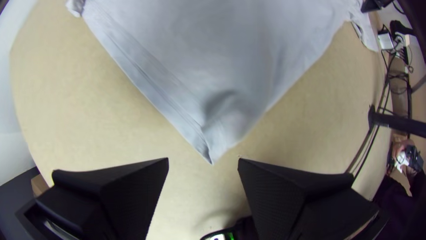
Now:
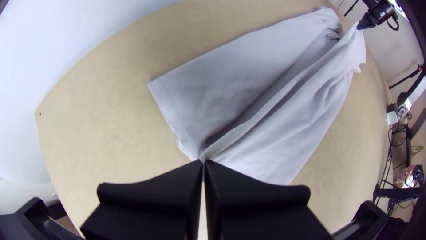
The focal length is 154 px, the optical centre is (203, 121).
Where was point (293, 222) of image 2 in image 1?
on the gripper
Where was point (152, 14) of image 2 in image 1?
out of view
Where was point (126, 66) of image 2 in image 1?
out of view
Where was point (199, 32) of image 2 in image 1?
out of view
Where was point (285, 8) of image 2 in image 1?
out of view
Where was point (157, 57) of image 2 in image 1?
out of view
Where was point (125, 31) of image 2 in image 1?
out of view
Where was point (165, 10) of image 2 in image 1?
out of view
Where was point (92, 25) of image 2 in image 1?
out of view
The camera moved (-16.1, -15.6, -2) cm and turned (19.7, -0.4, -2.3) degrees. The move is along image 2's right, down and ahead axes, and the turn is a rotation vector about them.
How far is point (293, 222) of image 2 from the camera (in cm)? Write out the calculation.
In image 1: it moves with the camera, so can't triangulate
Depth by eye ≈ 3.5 cm
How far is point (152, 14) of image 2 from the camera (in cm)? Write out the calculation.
In image 1: out of view, so can't triangulate
Depth by eye ≈ 25.0 cm
